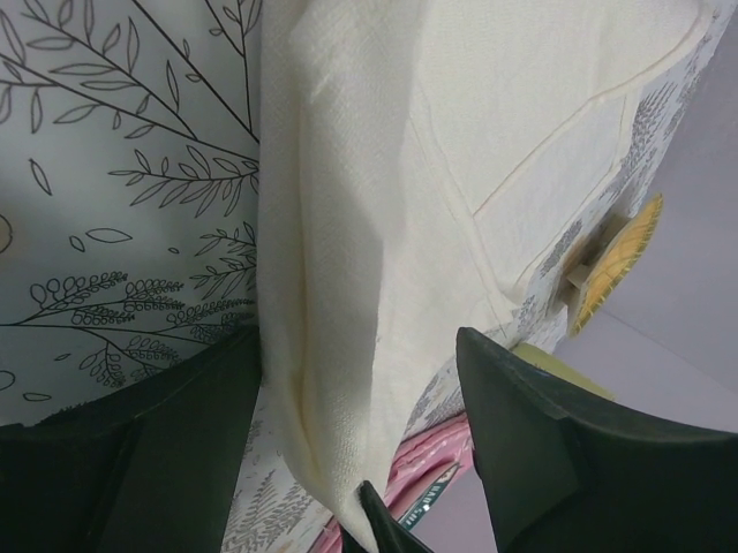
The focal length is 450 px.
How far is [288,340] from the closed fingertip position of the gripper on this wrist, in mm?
24

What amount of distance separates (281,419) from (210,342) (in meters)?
0.039

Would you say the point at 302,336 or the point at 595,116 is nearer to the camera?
the point at 302,336

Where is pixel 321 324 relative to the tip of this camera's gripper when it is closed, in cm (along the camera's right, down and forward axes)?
(-1.0, -0.5, -1.8)

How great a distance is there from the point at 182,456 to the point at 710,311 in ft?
2.706

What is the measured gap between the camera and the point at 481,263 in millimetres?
254

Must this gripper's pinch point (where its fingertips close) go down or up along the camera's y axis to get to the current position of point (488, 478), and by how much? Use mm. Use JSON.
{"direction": "down", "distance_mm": 32}

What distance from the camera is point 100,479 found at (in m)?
0.061

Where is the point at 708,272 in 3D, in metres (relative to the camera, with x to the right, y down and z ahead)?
(0.487, -0.011, 0.624)

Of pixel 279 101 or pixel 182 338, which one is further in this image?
pixel 182 338

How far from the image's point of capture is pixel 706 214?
0.554 metres

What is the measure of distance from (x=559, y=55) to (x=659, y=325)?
2.683 feet

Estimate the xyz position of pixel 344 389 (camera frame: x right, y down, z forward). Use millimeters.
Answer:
(-5, 34, 141)

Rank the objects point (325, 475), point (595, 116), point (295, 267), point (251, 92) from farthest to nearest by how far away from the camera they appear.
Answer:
point (595, 116) → point (325, 475) → point (295, 267) → point (251, 92)

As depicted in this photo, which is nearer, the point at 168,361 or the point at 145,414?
the point at 145,414

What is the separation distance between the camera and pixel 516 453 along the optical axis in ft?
0.307

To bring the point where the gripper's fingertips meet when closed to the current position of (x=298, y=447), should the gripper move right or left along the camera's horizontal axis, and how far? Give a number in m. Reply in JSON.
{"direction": "left", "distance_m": 0.020}

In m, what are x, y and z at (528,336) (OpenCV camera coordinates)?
(0.210, 0.070, 0.562)

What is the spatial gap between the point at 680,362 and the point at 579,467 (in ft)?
3.277

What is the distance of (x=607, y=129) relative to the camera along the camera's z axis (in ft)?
0.937

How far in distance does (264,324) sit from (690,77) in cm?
43.5

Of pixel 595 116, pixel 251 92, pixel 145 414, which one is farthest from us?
pixel 595 116

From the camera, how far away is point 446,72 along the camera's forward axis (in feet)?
0.452

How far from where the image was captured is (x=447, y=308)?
0.841 ft

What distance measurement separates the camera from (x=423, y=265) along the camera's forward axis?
202 millimetres

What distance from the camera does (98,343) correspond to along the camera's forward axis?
10.8cm

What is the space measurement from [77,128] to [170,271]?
41 mm
